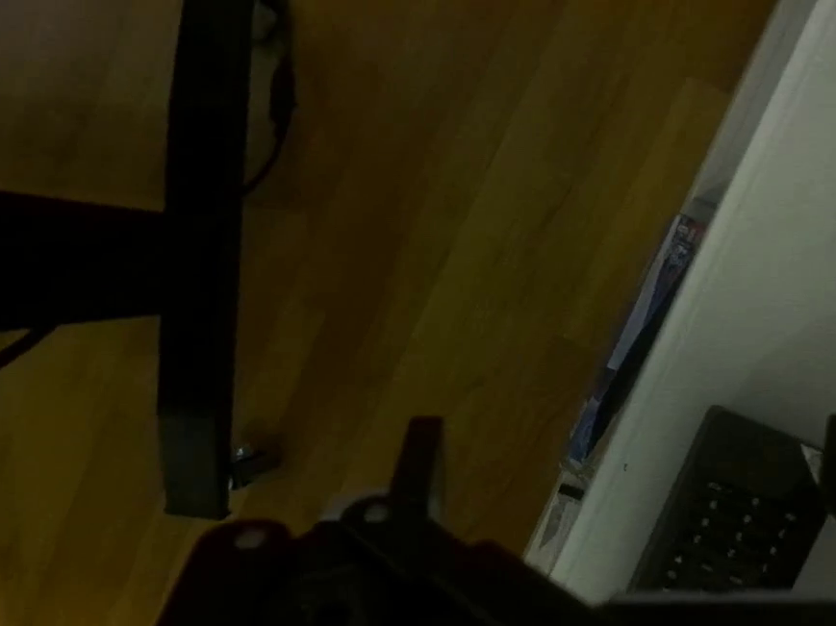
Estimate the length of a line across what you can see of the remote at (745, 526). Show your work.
Physical span ≈ 5.7 cm
Edge pixels: (671, 494), (807, 554)
Apparent span = sqrt((807 - 671)^2 + (554 - 494)^2) = 149 px
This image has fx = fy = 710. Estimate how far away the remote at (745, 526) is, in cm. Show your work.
Distance = focal length * physical span / apparent span = 710 * 5.7 / 149 = 27.2 cm
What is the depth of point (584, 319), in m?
0.894
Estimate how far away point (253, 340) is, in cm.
94.6
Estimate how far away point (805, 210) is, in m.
0.274
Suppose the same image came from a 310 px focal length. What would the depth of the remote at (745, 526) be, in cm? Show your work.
Distance = focal length * physical span / apparent span = 310 * 5.7 / 149 = 11.9 cm
